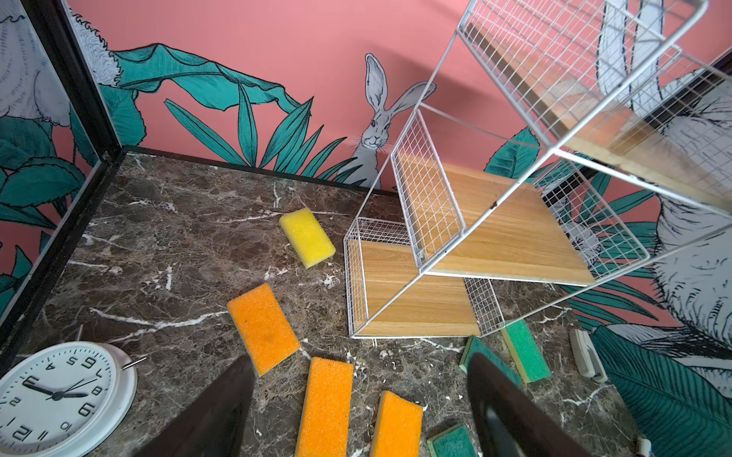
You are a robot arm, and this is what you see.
Give the up/down error between the gripper's forward axis and the clock, measured in the wrist camera view. In centimetres, please. Roughly is fine. Leave out the unit. Positive means down. 19
Give the up/down error between the gripper's forward axis and the green sponge seen at <451, 443>, measured in the wrist camera view. In centimetres, please. Roughly is fine. Leave out the unit. Count down as positive. 39
How far to the side of the end effector does the clock lie? In centimetres, please. Roughly is fine. Leave out the unit. Count right as positive. -32
